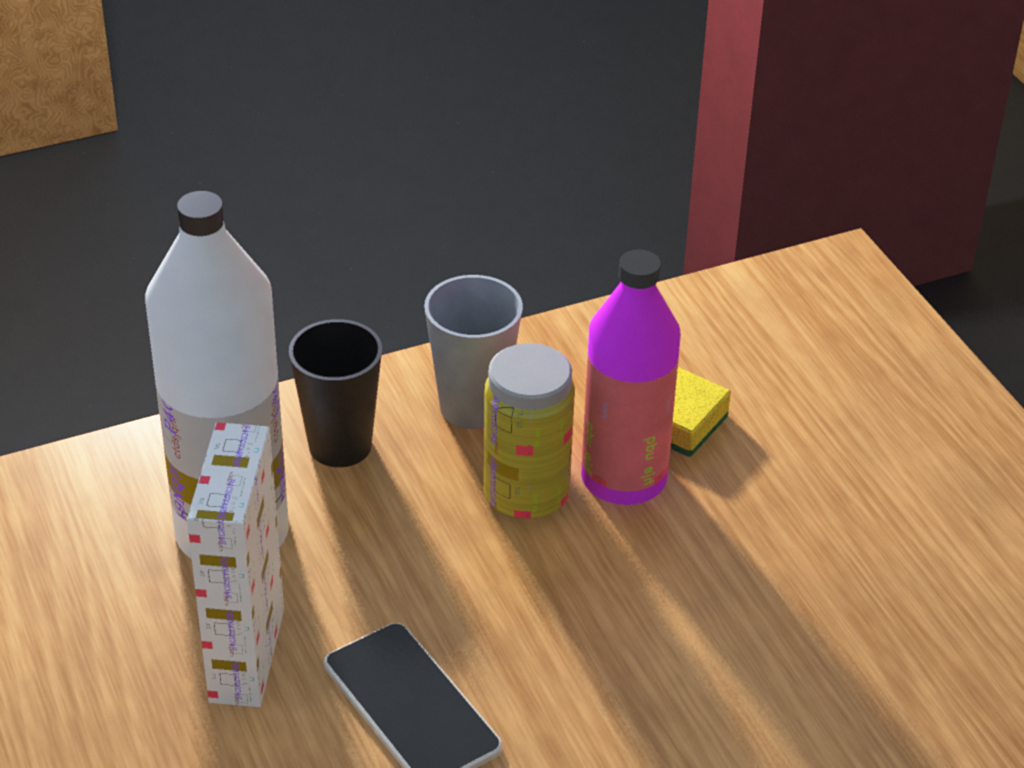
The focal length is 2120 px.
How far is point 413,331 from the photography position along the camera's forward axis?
3.263 metres

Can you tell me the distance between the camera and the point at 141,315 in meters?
3.279

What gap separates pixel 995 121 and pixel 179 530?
193.5 cm

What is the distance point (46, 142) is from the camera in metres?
3.598

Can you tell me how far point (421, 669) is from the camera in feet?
5.009

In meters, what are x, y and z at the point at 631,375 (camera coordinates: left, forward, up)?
(-0.089, 1.577, 0.006)

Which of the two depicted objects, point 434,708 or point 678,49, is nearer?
point 434,708

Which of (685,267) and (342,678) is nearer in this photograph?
(342,678)

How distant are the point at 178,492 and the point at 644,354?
0.360 m

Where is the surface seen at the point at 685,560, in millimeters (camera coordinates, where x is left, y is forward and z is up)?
(-133, 1623, -135)

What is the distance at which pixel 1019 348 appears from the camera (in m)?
3.259

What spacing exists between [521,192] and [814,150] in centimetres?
62.2

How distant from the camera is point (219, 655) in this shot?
147.4 centimetres

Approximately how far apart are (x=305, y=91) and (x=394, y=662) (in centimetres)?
234.4

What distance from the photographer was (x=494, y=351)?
1.667 meters

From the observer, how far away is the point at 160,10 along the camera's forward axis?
12.910ft

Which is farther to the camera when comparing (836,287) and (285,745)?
(836,287)
